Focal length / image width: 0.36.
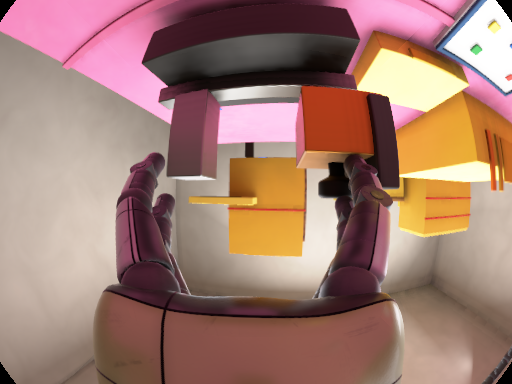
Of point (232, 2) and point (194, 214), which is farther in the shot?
point (194, 214)

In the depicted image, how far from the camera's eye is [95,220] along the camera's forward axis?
41.76 inches

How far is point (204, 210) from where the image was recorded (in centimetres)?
225.7

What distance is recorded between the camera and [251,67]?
0.508ft

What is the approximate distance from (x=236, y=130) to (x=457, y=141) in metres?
0.594

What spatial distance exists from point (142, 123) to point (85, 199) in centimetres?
98.4

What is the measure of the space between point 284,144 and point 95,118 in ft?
6.432

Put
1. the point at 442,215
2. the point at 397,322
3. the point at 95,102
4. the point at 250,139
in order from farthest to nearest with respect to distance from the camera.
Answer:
the point at 95,102 → the point at 442,215 → the point at 250,139 → the point at 397,322

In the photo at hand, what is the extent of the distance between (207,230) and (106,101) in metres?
1.835

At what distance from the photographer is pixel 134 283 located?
3.8 centimetres

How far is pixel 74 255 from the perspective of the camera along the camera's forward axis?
814 millimetres

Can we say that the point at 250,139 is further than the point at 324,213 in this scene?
No

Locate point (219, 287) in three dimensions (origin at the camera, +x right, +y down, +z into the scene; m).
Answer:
(-0.489, 1.279, 2.223)

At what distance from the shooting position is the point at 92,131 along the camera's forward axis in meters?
0.983

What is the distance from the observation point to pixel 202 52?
0.418ft

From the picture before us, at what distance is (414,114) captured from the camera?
0.310m

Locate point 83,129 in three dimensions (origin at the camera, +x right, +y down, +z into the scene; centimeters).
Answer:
(-128.0, -46.4, 89.2)

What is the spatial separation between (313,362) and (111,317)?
0.039 metres

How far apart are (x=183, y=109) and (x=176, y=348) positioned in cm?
18.9

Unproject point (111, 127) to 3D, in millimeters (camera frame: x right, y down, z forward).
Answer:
(-1236, -552, 1179)

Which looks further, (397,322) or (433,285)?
(433,285)

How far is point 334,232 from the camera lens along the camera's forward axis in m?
2.023

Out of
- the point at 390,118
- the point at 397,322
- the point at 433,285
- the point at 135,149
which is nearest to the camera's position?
the point at 397,322
